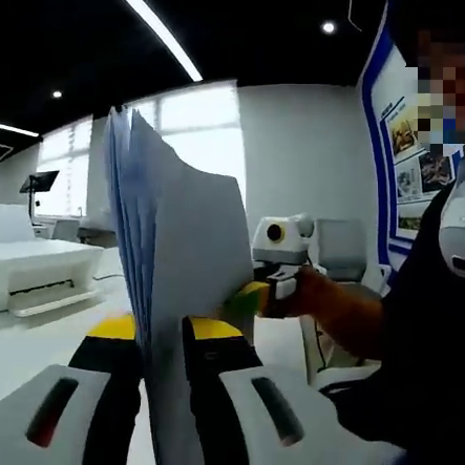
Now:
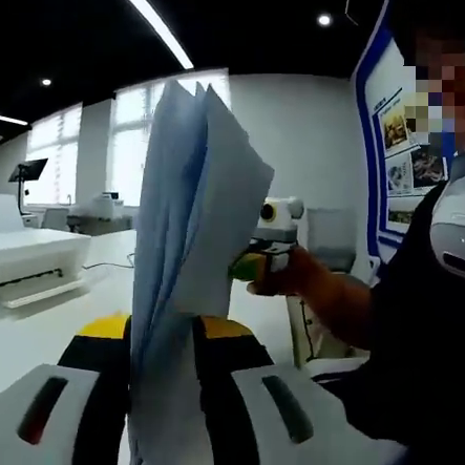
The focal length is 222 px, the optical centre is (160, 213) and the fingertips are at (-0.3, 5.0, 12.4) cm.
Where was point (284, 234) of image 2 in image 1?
[294, 255]
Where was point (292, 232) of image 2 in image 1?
[302, 253]
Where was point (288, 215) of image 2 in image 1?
[297, 235]
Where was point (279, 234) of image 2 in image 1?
[288, 256]
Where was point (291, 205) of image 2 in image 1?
[300, 223]
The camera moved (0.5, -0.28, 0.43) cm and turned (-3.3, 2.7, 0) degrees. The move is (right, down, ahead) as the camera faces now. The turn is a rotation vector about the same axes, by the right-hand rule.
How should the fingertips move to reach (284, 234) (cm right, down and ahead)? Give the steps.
Match in image 1: (294, 255)
Lens distortion: too large to triangulate
Depth by eye: about 27.5 cm
Right of the camera: about 17.5 cm
Down from the camera: about 2.9 cm
Offset = (right, down, depth) - fingertips = (17.5, 2.9, 27.5) - (-0.3, 5.0, 12.4) = (17.8, -2.1, 15.1) cm
Between the fingers? no
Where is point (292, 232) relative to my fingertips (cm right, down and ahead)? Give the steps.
Match in image 1: (302, 253)
Lens distortion: too large to triangulate
Depth by eye: about 27.5 cm
Right of the camera: about 18.8 cm
Down from the camera: about 2.6 cm
Offset = (right, down, depth) - fingertips = (18.8, 2.6, 27.5) - (-0.3, 5.0, 12.4) = (19.1, -2.4, 15.1) cm
Between the fingers? no
